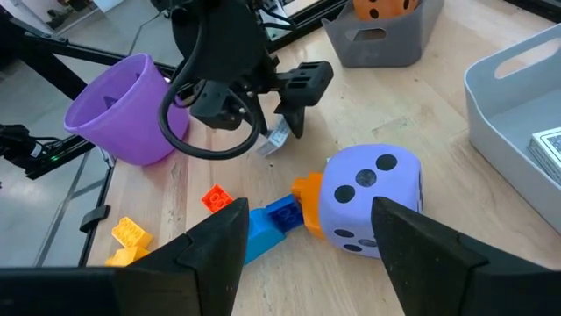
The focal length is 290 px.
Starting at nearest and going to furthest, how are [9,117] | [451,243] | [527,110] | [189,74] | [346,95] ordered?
[451,243], [189,74], [527,110], [346,95], [9,117]

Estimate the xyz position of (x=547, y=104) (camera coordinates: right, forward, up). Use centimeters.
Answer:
(27.0, 28.5, 5.7)

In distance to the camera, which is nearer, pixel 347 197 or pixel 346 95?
pixel 347 197

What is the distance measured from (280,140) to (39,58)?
0.496 metres

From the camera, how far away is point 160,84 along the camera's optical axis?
465mm

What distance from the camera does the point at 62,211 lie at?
7.505 ft

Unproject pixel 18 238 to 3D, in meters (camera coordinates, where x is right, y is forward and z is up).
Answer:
(-2.174, 2.317, -0.649)

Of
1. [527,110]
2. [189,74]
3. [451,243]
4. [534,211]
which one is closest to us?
[451,243]

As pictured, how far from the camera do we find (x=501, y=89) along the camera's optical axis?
0.907 ft

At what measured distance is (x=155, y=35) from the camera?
3504 mm

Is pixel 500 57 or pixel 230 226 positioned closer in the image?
pixel 230 226

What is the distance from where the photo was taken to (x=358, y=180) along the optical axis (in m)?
0.233

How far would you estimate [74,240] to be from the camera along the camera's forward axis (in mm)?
1984

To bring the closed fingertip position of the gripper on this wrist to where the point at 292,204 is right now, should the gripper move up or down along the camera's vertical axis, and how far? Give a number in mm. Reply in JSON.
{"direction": "down", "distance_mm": 29}

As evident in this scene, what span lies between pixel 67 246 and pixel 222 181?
2.193 metres

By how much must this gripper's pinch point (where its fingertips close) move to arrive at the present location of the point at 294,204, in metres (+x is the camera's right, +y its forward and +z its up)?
(0.003, 0.187, -0.028)

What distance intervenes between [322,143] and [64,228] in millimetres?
2507

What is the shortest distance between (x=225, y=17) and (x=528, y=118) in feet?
1.012

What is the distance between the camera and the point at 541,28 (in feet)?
1.143

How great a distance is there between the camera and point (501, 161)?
251 millimetres

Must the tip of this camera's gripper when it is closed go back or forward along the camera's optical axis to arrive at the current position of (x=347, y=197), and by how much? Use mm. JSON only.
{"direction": "forward", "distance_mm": 119}

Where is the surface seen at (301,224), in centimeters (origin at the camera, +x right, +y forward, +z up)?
(2.2, 32.2, -7.3)

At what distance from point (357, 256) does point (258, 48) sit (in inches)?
8.30

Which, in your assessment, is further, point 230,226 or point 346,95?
point 346,95

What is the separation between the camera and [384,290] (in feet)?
0.821

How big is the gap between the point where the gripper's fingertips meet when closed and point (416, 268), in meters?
0.044

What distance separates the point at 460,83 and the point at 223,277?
0.382 m
